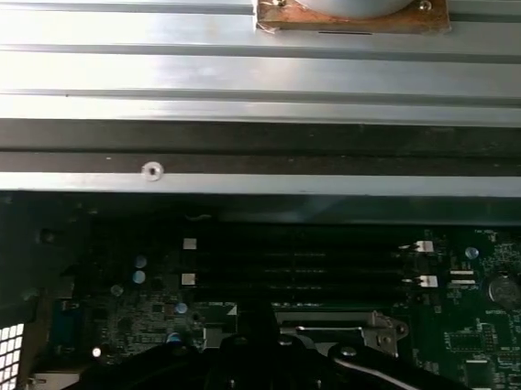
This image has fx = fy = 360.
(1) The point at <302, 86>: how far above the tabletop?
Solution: 0.000 m.
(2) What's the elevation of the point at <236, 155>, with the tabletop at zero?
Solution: 0.170 m.
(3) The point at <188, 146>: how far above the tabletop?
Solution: 0.171 m.
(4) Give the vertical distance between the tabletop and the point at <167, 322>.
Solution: 0.022 m.
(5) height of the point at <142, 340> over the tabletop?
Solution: 0.022 m.
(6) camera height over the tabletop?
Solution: 0.258 m.
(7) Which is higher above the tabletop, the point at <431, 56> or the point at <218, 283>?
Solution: The point at <218, 283>.
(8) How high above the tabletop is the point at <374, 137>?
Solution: 0.171 m.
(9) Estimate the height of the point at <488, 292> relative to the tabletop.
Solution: 0.023 m.
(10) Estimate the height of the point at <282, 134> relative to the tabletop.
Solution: 0.172 m.
